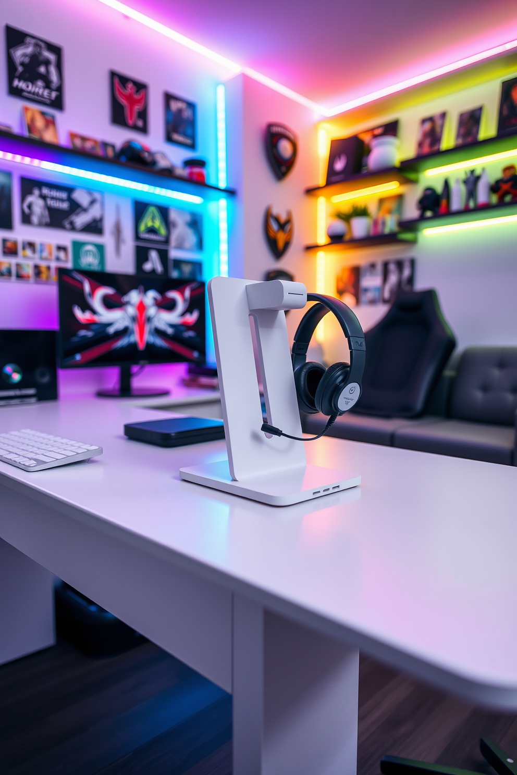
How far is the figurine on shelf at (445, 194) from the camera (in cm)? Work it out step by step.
Endpoints: (445, 178), (444, 214)
Actual span ~ 19.9 cm
Span in pixels = sqrt((445 - 444)**2 + (214 - 178)**2) = 36 px
Focal length ~ 520 px
Depth = focal length * actual span / span in pixels = 520 * 19.9 / 36 = 287.4 cm
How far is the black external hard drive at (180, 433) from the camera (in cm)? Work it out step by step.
Endpoints: (125, 435), (223, 427)
Actual span ~ 21.6 cm
Span in pixels = sqrt((223 - 125)**2 + (435 - 427)**2) = 98 px
Depth = focal length * actual span / span in pixels = 520 * 21.6 / 98 = 114.6 cm
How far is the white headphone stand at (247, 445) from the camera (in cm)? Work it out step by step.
Endpoints: (273, 280), (273, 505)
Actual span ~ 34.4 cm
Span in pixels = 505 - 280 = 225 px
Depth = focal length * actual span / span in pixels = 520 * 34.4 / 225 = 79.5 cm
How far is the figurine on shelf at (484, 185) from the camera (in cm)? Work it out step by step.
Endpoints: (483, 168), (482, 206)
Actual span ~ 20.0 cm
Span in pixels = sqrt((483 - 482)**2 + (206 - 168)**2) = 38 px
Depth = focal length * actual span / span in pixels = 520 * 20.0 / 38 = 273.7 cm
